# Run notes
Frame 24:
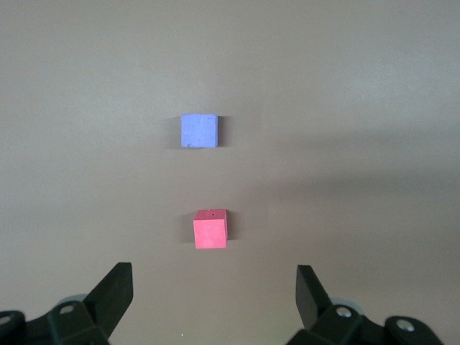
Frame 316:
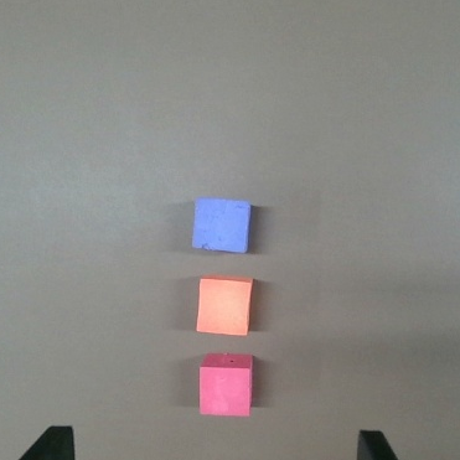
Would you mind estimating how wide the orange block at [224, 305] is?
About 6.0 cm

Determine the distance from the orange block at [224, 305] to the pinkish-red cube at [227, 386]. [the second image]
About 9.6 cm

